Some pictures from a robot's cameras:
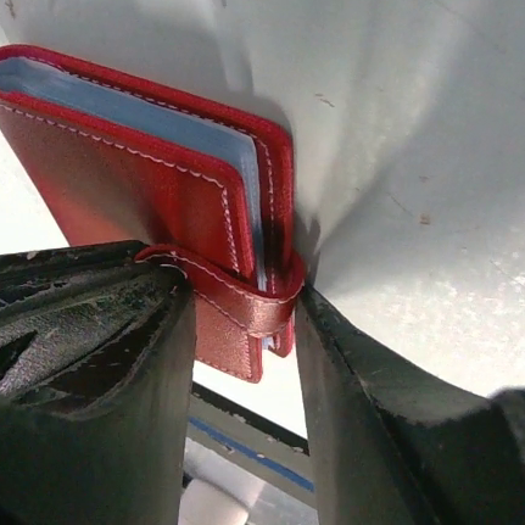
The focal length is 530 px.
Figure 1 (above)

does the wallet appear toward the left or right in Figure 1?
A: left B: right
A
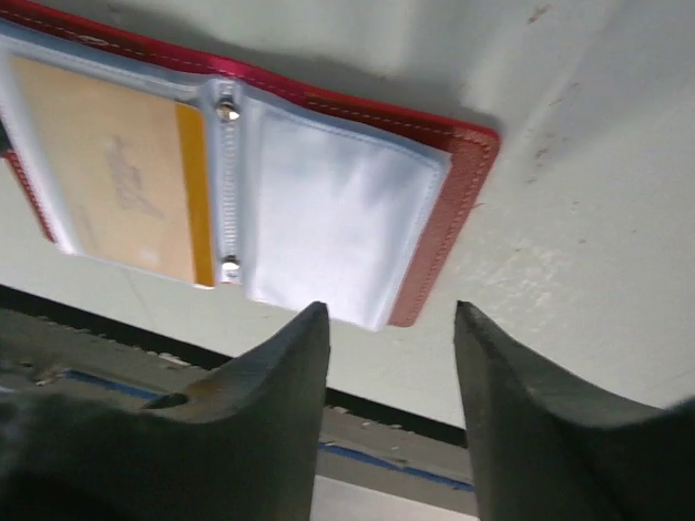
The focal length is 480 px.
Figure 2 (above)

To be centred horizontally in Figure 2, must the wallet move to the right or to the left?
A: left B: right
B
